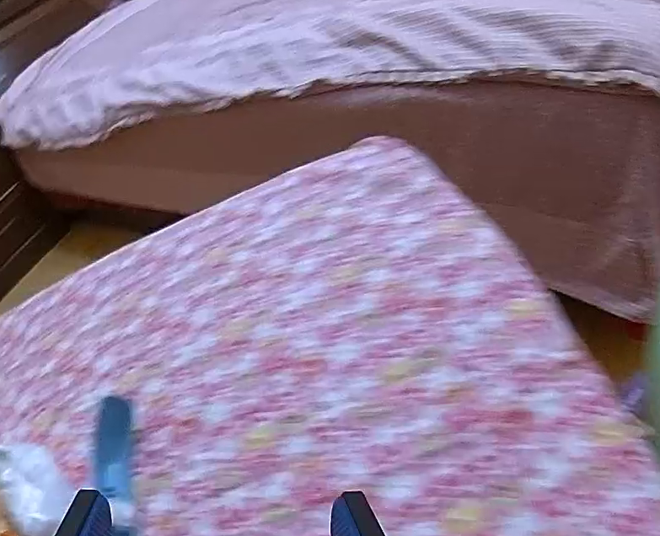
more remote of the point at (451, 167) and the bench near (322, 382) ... point at (451, 167)
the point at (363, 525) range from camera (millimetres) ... 95
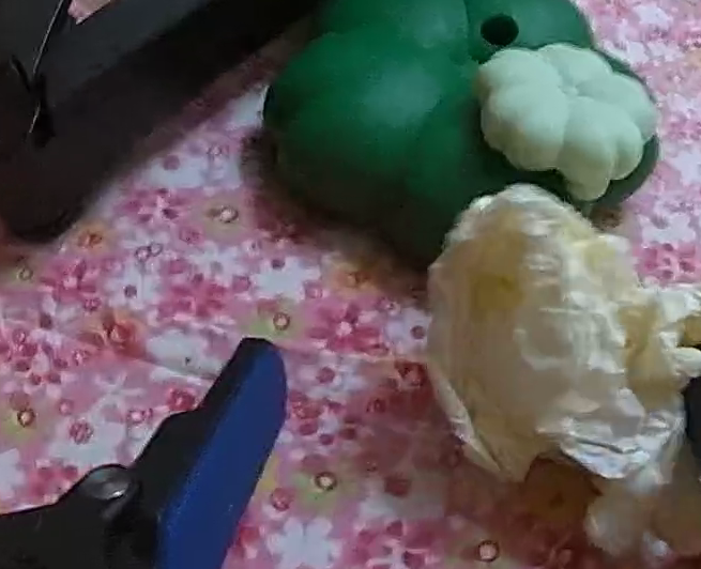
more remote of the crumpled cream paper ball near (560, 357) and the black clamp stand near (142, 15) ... black clamp stand
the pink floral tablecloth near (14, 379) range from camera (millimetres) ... 123
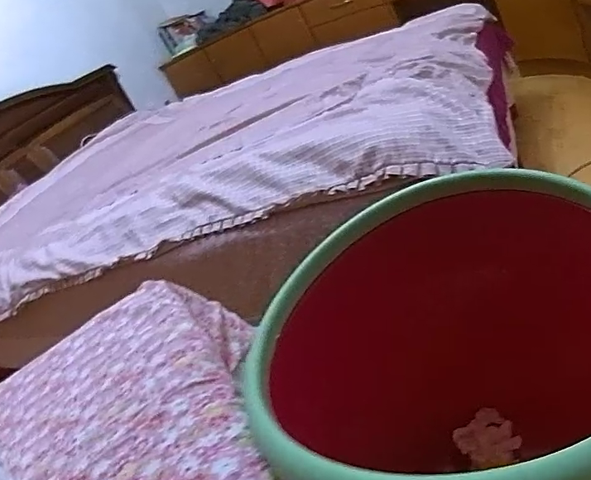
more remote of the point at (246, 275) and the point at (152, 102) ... point at (152, 102)
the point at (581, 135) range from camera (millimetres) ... 1760
